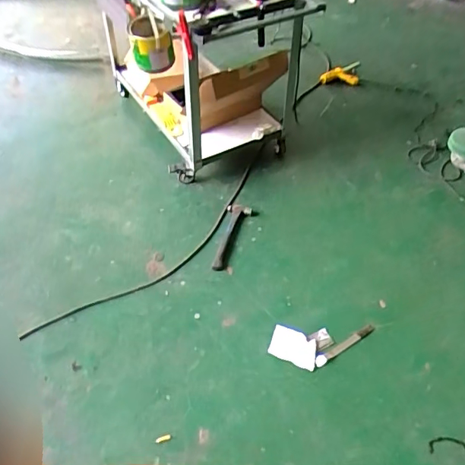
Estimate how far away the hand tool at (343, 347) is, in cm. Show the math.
Edge pixels: (315, 363), (371, 325)
Physical size across the view ≈ 21.8 cm
Size in pixels = √((371 - 315)² + (363 - 325)²) = 68 px
Focal length ≈ 480 px
Depth = focal length × physical size / size in pixels = 480 × 21.8 / 68 = 153.9 cm
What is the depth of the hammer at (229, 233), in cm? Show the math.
Edge pixels: (251, 207), (212, 269)
Physical size across the view ≈ 28.4 cm
Size in pixels = √((251 - 212)² + (269 - 207)²) = 73 px
Depth = focal length × physical size / size in pixels = 480 × 28.4 / 73 = 186.7 cm
